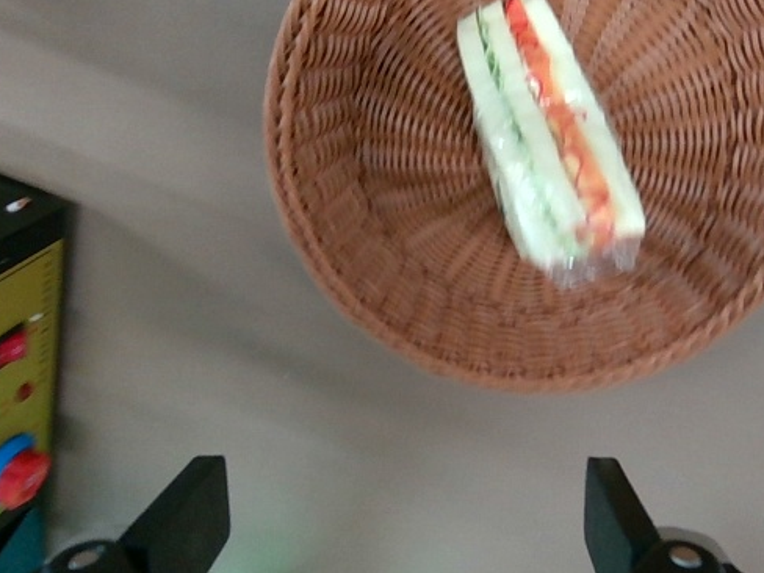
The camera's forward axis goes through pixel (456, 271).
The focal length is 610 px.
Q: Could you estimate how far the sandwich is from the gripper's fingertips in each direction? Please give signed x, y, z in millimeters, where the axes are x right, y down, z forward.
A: (52, -114, 107)
